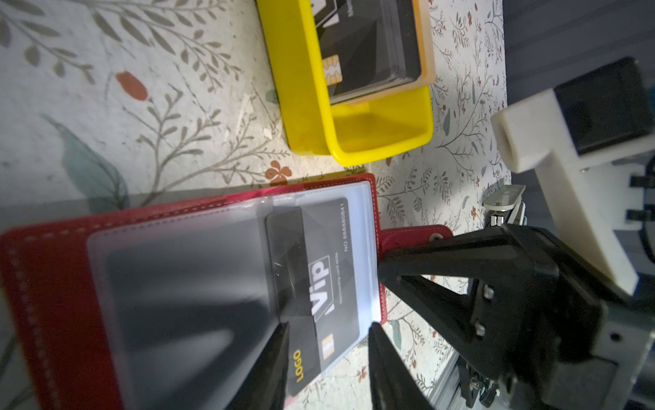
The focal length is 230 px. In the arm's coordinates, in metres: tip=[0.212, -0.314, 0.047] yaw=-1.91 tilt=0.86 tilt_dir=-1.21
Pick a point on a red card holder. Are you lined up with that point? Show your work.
Red card holder: pixel (55, 267)
Going straight down, the gripper lands at: (293, 320)
Error right in the picture ≈ -0.077 m
Error up in the picture ≈ 0.034 m
Picture right, in the arm's axes = (cos(yaw), sin(yaw)) = (cos(-1.91), sin(-1.91)) = (-0.333, -0.943)
Picture up, in the arm's axes = (-sin(yaw), cos(yaw)) = (0.943, -0.333)
Move = error right × picture right + error up × picture up = -0.077 × (-0.333, -0.943) + 0.034 × (0.943, -0.333) = (0.058, 0.061) m
Target = tip + move = (0.212, -0.314) + (0.058, 0.061) = (0.270, -0.253) m
Distance to move = √(0.058² + 0.061²) = 0.084 m
Lined up (within 0.02 m)? 0.084 ≥ 0.02, so no
